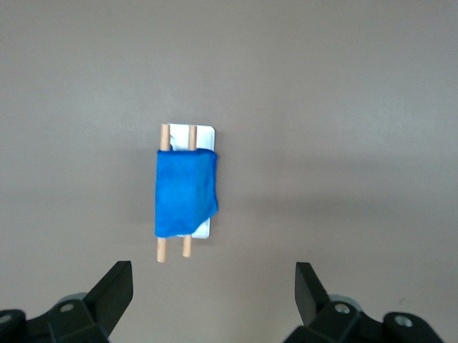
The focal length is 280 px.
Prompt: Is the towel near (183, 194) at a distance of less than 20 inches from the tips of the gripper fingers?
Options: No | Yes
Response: Yes

